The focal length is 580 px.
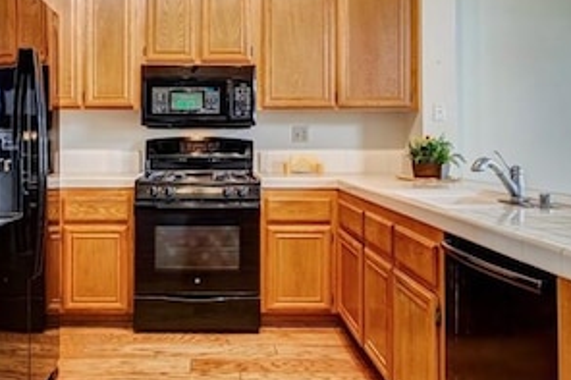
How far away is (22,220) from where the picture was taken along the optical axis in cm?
216

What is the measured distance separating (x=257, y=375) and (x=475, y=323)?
58.3 inches

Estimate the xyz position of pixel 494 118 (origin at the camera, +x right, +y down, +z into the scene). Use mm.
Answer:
(1536, -550, 4485)

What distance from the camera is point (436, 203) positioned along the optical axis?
228 cm

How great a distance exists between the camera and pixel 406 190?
300 centimetres

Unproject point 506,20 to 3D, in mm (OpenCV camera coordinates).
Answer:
(1627, -1279, 4418)

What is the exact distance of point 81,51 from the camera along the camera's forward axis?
3676 mm

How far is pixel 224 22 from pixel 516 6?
2218 mm

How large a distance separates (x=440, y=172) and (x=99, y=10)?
245 centimetres

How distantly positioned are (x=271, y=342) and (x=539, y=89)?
2.74 metres

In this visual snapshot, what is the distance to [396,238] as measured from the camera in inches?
101

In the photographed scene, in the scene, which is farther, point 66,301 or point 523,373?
point 66,301

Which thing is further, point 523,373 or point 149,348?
point 149,348

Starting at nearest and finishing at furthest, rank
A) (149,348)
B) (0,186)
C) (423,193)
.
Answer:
1. (0,186)
2. (423,193)
3. (149,348)

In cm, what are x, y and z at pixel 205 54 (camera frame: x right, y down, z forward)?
(-54, -90, 377)

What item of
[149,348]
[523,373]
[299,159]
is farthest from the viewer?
[299,159]

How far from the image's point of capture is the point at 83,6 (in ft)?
12.0

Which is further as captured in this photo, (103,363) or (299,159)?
(299,159)

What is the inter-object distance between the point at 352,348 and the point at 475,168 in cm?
148

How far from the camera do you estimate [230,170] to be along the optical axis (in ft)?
13.3

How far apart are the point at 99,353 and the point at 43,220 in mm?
1109

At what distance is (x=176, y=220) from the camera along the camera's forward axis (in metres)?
3.52

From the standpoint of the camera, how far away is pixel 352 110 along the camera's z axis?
4.22 meters
